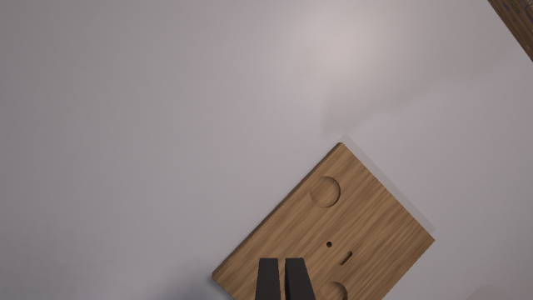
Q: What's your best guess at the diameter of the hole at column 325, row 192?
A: ~25 mm
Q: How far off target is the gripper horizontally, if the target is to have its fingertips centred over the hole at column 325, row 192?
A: ~55 mm
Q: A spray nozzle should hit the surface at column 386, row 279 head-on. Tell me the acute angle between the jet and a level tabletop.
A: ~90 deg
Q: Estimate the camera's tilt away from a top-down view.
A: ~7 deg
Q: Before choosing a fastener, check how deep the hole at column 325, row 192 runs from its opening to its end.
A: ~4 mm
